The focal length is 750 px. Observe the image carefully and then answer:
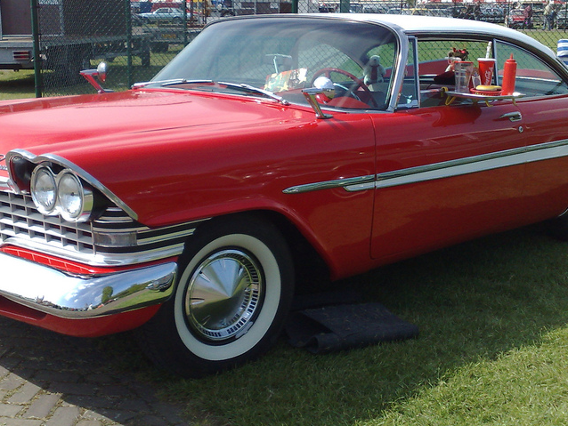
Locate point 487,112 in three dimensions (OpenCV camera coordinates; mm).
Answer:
(1078, -534, 3969)

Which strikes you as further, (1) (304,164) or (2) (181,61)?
(2) (181,61)

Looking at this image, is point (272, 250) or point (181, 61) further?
point (181, 61)

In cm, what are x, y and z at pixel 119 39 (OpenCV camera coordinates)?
(-229, -242, 1036)

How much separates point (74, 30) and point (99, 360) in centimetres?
722

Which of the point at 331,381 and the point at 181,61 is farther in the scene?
the point at 181,61

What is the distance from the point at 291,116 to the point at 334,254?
0.65m

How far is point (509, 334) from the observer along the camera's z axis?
139 inches

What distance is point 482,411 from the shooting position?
2.84 meters

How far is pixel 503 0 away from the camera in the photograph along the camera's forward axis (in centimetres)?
825

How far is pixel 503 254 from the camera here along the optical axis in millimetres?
4726

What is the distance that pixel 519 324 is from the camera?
144 inches

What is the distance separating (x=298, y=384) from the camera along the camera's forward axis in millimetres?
3016

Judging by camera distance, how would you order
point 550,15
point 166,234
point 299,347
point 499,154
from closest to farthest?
point 166,234, point 299,347, point 499,154, point 550,15

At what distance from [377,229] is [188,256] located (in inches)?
40.2

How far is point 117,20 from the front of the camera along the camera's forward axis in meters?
10.5

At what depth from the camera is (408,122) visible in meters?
3.59

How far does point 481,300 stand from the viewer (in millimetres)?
3967

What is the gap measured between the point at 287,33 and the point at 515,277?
189 centimetres

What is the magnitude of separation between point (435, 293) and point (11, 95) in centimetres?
978

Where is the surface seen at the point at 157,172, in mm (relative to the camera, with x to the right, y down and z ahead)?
(-453, -147, 2671)

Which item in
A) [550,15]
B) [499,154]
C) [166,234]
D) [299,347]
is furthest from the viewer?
[550,15]

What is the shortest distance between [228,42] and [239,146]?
4.48 feet
